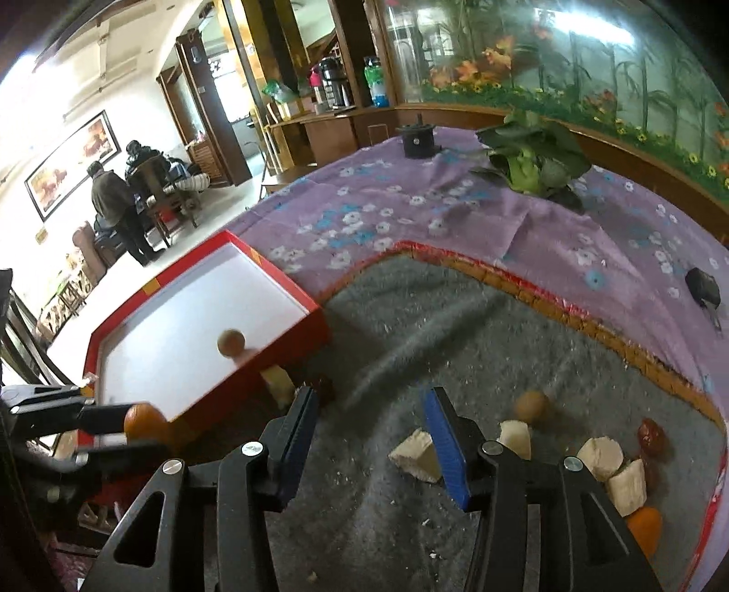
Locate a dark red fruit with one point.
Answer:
(653, 436)

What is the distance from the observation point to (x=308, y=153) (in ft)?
6.342

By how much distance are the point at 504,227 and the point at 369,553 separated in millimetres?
308

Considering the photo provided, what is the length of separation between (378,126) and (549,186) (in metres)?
1.334

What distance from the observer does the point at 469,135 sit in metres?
0.503

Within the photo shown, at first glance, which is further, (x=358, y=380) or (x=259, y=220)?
(x=259, y=220)

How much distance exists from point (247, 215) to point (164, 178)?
9.504 feet

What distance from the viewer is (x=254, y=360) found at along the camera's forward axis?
0.170 metres

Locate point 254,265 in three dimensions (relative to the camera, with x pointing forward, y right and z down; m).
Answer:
(0.297, -0.128, -0.067)

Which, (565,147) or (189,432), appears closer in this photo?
(189,432)

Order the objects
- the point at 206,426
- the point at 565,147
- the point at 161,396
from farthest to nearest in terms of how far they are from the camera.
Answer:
the point at 565,147 → the point at 161,396 → the point at 206,426

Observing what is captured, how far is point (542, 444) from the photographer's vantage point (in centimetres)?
13.1

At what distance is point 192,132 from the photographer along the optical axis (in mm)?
3005

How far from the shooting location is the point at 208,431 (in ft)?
0.564

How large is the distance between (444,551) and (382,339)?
0.146 m

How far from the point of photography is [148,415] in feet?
0.350

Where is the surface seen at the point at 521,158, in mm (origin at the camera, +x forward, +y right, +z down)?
(272, 195, -211)

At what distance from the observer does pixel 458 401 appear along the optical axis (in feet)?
0.528
